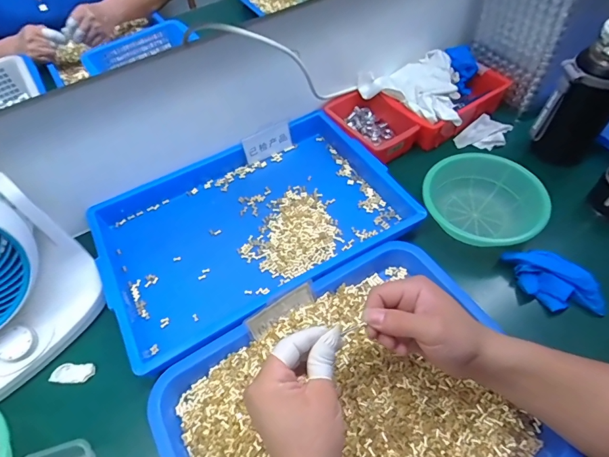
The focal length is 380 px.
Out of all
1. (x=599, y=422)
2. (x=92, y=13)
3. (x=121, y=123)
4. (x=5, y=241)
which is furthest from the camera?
(x=92, y=13)

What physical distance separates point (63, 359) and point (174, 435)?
0.19 m

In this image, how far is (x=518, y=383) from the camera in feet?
1.11

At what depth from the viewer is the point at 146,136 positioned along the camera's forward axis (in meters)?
0.62

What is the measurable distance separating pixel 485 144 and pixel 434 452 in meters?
0.49

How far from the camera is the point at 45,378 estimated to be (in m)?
0.46

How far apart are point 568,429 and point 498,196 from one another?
1.088 feet

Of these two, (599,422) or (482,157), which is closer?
(599,422)

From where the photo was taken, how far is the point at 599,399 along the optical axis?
33.0cm

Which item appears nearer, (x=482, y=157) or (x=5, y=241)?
(x=5, y=241)

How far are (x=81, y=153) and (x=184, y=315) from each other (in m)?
0.32

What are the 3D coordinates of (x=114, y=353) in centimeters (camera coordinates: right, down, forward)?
(-24.4, 16.1, 48.6)

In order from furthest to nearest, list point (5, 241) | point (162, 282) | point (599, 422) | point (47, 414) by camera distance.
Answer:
point (162, 282) → point (47, 414) → point (5, 241) → point (599, 422)

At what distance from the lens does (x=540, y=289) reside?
480 millimetres

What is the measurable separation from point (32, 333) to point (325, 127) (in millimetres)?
525

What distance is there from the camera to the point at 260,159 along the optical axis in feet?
2.18

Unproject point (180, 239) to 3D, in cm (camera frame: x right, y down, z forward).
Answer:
(-19.0, 1.7, 57.8)

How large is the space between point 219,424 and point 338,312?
0.603 ft

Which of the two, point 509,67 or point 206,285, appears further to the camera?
point 509,67

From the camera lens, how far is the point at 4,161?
1.785 ft

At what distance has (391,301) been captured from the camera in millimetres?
363

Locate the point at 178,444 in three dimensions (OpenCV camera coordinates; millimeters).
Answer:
(-134, 231, 403)

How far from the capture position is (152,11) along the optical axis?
0.93 metres
